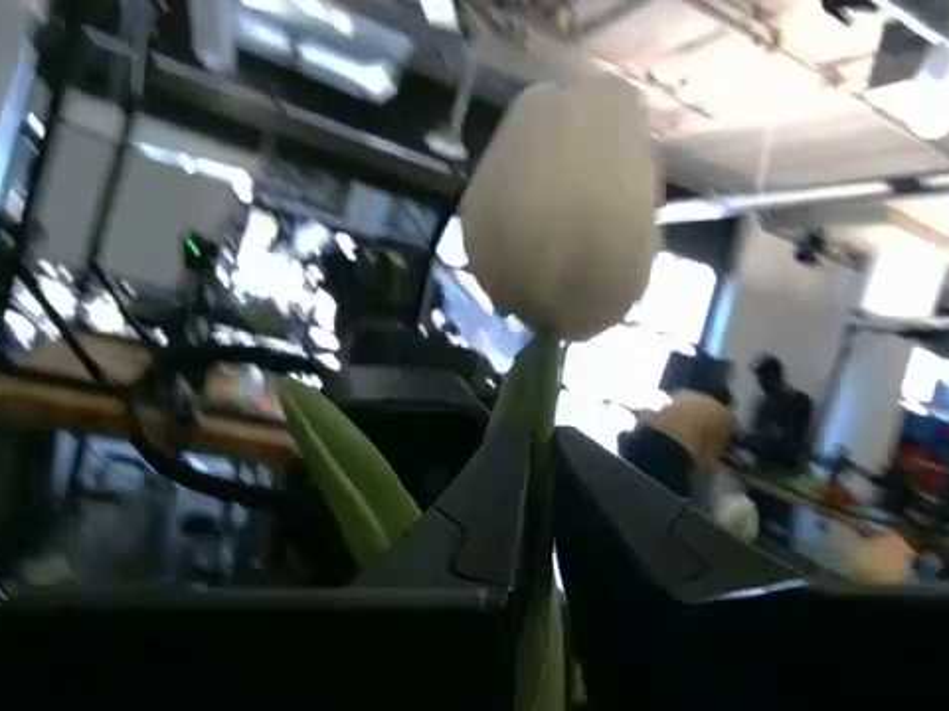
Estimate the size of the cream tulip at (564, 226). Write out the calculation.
True span: about 4.3 cm
Edges: (544, 85), (581, 339)
Apparent span = sqrt((581 - 544)^2 + (339 - 85)^2) = 257 px
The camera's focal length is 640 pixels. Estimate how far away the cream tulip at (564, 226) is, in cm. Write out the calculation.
Depth = focal length * true span / apparent span = 640 * 4.3 / 257 = 10.7 cm
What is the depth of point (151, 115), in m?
3.76
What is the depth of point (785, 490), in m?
3.23
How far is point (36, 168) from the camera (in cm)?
139.3
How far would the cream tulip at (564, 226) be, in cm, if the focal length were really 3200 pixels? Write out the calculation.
Depth = focal length * true span / apparent span = 3200 * 4.3 / 257 = 53.5 cm
